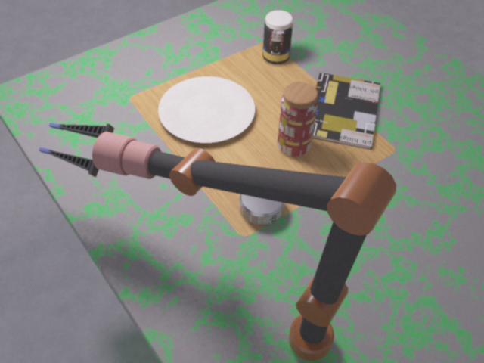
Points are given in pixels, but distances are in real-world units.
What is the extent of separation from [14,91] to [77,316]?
2.483 ft

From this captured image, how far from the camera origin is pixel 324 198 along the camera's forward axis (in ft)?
1.851

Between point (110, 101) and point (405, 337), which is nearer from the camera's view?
point (405, 337)

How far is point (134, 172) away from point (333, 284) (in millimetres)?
366

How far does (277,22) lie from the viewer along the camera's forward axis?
47.39 inches

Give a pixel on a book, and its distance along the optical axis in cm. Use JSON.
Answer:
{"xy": [345, 110], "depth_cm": 117.2}

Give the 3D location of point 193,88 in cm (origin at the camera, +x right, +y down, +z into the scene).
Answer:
(-11.1, -21.2, 120.8)

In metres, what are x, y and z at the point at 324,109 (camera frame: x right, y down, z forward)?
(0.182, -0.160, 1.173)

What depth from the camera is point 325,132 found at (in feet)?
3.698

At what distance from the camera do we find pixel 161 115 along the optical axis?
1.143m

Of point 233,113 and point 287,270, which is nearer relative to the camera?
point 287,270

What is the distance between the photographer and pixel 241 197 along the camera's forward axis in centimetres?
98.0

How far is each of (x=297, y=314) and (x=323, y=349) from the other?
0.085 metres

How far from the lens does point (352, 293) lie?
2.950ft

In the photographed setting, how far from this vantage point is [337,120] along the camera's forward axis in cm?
115.1

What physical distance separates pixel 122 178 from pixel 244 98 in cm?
33.2

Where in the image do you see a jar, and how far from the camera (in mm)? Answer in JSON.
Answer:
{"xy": [277, 37], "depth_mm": 1218}

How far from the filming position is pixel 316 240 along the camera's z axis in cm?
96.5

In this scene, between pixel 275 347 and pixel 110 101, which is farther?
pixel 110 101
